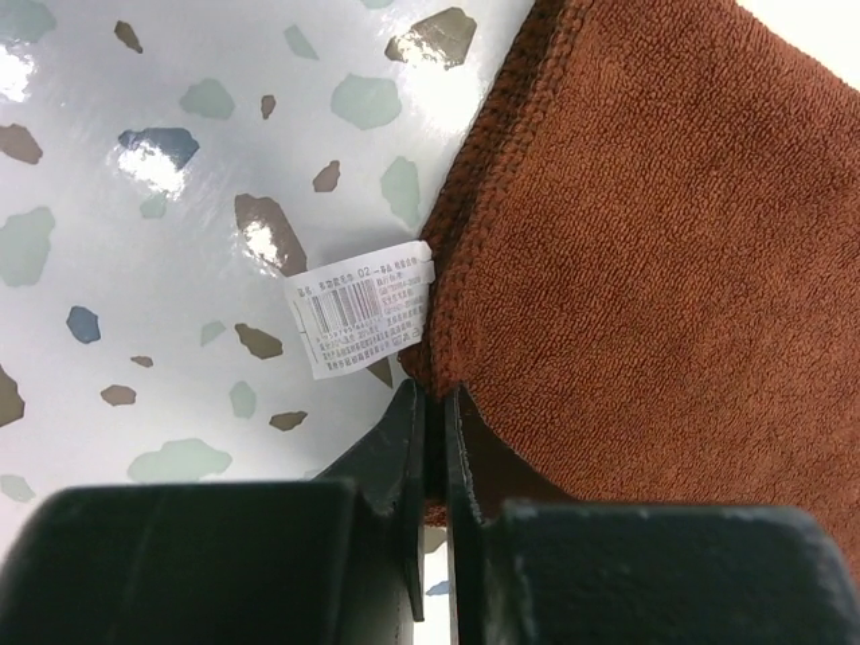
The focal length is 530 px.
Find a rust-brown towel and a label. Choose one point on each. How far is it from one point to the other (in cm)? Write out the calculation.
Rust-brown towel: at (642, 231), depth ≈ 13.3 cm
Label: at (359, 308), depth ≈ 12.4 cm
Difference across the image ≈ 7.3 cm
Depth difference = 13.3 - 12.4 = 0.9 cm
Straight-line distance = √(difference across the image² + depth difference²) = √(7.3² + 0.9²) = 7.4 cm
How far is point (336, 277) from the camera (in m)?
0.121
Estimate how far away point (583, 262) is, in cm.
13.4
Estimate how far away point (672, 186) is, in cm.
13.1
